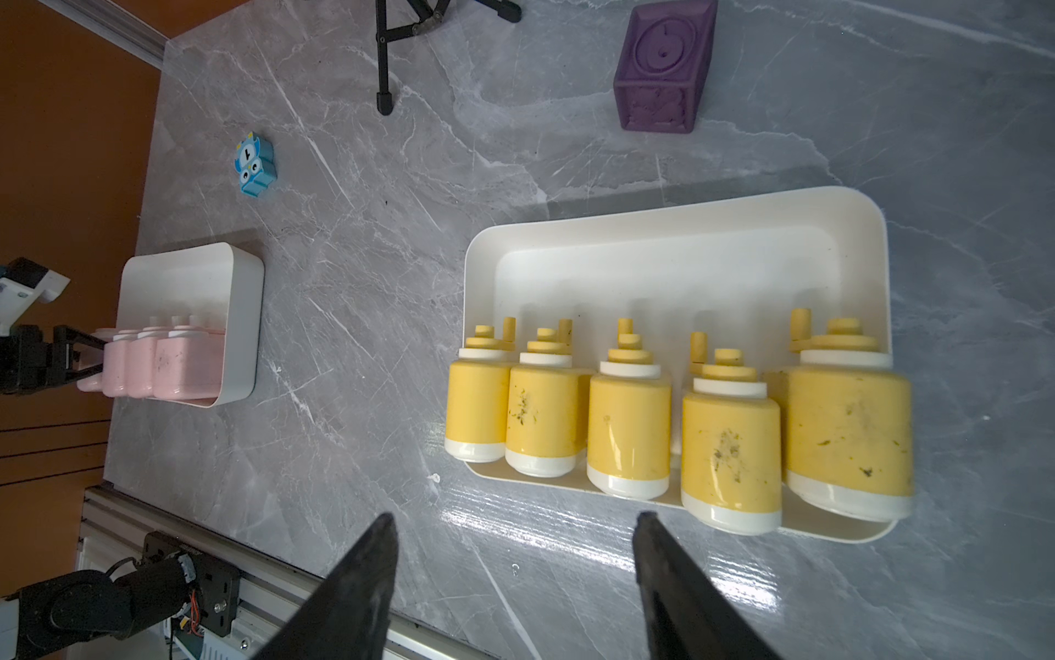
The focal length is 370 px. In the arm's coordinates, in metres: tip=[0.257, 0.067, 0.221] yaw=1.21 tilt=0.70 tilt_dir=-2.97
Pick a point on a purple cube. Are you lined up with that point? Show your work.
Purple cube: at (665, 60)
Going straight down, the gripper lands at: (604, 447)
Gap right in the image: about 0.041 m
Gap up in the image: about 0.234 m
Image right, in the arm's axes = (cos(yaw), sin(yaw)) = (cos(1.21), sin(1.21)) = (0.353, 0.936)
Image up, in the arm's axes = (-sin(yaw), cos(yaw)) = (-0.936, 0.353)
Move = gap right * image right + gap up * image up = 0.041 * (0.353, 0.936) + 0.234 * (-0.936, 0.353) = (-0.205, 0.121) m
Goal = tip + move = (0.257, 0.067) + (-0.205, 0.121) = (0.052, 0.188) m
Distance to move = sqrt((-0.205)^2 + 0.121^2) = 0.238 m
Lined up (within 0.02 m)? 0.238 >= 0.02, so no
